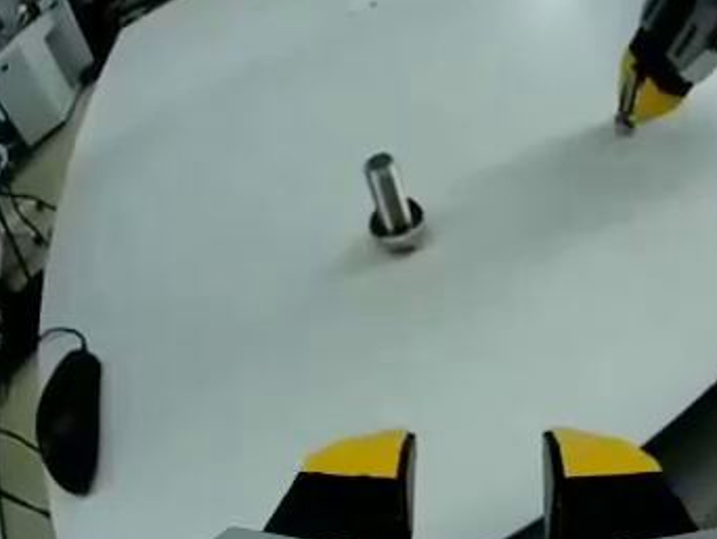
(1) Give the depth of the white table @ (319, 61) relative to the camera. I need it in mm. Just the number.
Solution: 469
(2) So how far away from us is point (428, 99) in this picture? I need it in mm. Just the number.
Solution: 377
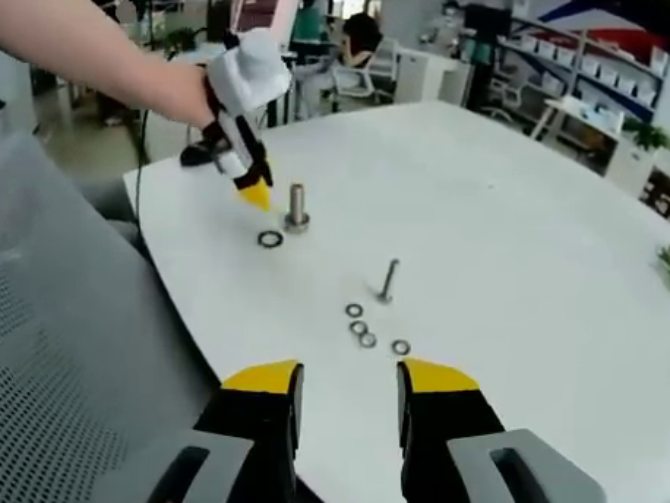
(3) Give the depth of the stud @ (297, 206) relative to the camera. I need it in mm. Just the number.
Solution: 393
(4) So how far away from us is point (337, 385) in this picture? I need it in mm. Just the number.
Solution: 259
